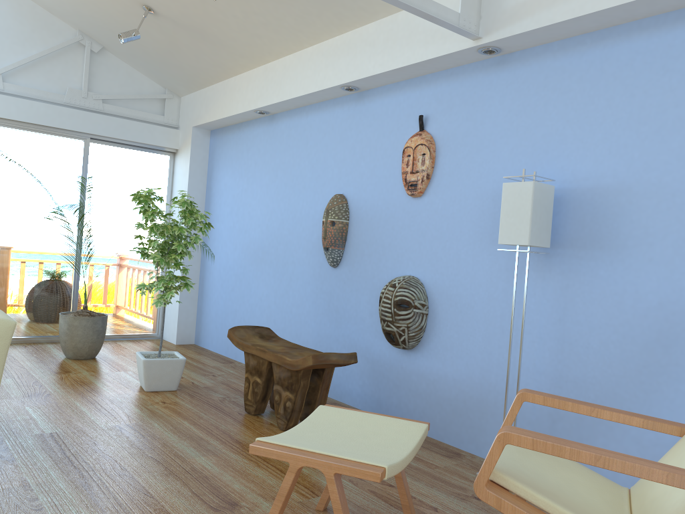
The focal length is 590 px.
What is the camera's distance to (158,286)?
4112 millimetres

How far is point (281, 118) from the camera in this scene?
502cm

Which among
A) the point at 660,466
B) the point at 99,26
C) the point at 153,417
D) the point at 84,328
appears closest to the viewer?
the point at 660,466

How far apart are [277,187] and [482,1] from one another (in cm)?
239

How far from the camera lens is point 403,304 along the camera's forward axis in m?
3.55

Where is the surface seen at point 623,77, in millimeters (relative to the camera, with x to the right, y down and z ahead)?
(1289, -820, 2719)

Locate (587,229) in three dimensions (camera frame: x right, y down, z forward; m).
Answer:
(1.16, -0.13, 2.82)

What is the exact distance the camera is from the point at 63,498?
2.33 metres

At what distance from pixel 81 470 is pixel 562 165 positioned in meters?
2.66

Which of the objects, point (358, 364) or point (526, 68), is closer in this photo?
point (526, 68)

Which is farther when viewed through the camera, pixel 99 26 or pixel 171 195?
pixel 171 195

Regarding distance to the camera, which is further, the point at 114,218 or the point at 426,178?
the point at 114,218

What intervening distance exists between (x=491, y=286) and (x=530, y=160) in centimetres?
70

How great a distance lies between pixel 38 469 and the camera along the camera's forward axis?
8.52ft

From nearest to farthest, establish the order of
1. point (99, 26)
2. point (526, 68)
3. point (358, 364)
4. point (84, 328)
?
point (526, 68) → point (358, 364) → point (84, 328) → point (99, 26)

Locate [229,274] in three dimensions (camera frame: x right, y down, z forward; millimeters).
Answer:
(-1062, 167, 5589)

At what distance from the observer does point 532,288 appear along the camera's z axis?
3033 millimetres

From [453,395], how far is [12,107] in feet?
14.8

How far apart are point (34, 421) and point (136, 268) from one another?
119 inches

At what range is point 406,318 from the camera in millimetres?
3548

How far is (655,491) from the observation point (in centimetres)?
179

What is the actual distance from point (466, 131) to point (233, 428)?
2168 millimetres

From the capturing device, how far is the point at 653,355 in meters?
2.55
